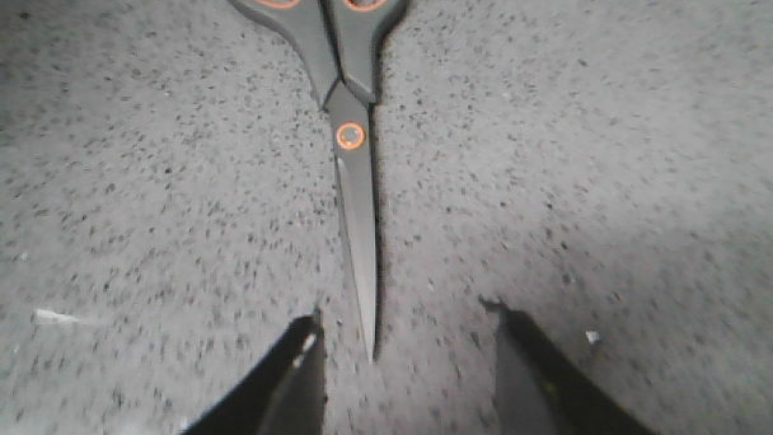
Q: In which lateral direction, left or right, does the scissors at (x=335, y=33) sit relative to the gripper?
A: Left.
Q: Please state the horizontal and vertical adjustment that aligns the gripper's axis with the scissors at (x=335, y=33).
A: Left 3.0 centimeters, up 4.0 centimeters.
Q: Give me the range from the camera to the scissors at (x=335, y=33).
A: 26.1 centimeters.
